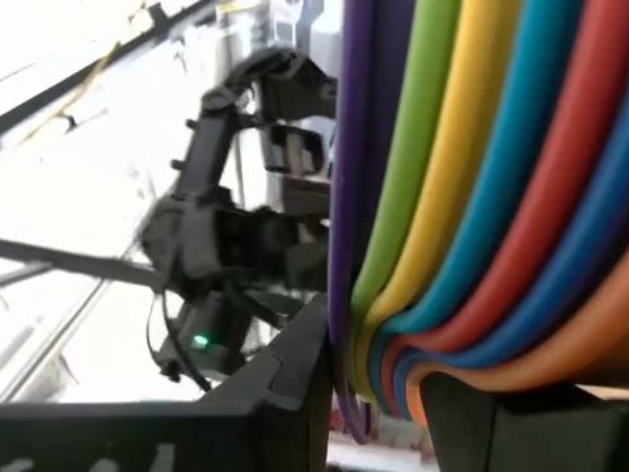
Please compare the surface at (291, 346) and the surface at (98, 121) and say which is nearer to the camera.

the surface at (291, 346)

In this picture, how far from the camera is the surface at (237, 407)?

3.6 cm

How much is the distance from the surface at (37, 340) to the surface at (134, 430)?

327.9 cm

